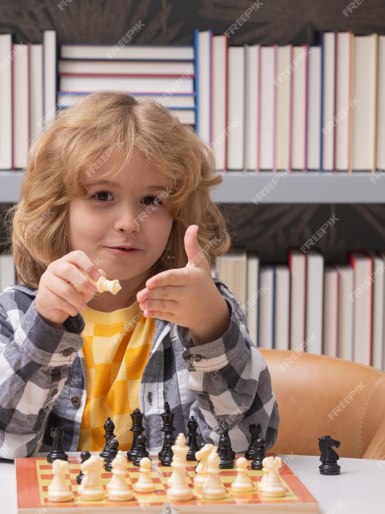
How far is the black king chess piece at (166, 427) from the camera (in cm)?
183.5
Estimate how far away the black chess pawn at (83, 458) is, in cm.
172.6
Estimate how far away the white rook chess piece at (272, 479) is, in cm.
171.0
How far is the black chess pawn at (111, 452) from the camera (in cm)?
181.0
